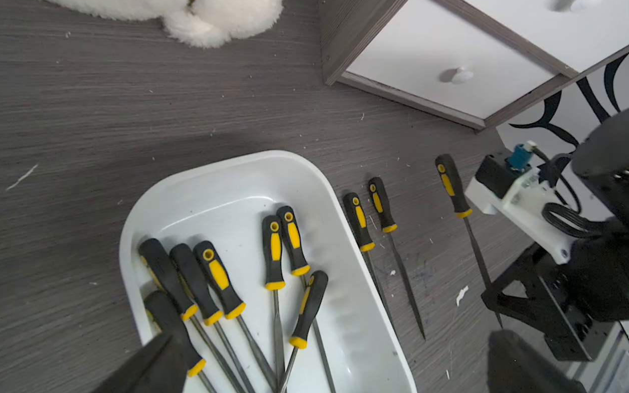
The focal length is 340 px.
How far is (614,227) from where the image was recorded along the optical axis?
0.22 metres

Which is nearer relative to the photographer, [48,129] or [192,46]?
[48,129]

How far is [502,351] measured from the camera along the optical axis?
8.9 cm

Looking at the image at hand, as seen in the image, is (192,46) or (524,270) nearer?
(524,270)

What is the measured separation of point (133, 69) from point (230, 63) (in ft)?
0.32

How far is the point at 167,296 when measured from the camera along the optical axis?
246 mm

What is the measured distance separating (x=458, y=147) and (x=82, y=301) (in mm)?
516

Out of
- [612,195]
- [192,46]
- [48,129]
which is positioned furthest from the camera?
[192,46]

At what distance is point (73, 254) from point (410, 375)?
0.26 m

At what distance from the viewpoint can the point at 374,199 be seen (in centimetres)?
39.6

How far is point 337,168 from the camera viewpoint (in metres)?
0.40

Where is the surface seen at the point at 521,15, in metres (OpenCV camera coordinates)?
(0.225, -0.184, 0.339)

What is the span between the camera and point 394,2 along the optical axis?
0.32m

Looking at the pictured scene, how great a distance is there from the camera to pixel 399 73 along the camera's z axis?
1.425ft

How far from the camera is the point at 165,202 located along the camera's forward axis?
24.6cm

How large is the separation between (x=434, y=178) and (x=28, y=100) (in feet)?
1.49

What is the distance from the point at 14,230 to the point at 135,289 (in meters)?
0.11

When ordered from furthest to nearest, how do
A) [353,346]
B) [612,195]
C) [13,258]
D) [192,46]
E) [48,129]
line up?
[192,46] → [353,346] → [48,129] → [13,258] → [612,195]

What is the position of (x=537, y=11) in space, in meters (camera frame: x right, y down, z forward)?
(0.240, -0.186, 0.334)

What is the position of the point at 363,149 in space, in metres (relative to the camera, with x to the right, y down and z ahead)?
(0.065, -0.058, 0.428)

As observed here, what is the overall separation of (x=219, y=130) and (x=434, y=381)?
33.3cm

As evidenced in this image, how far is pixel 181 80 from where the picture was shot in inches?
12.99

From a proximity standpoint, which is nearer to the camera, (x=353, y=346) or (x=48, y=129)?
(x=48, y=129)
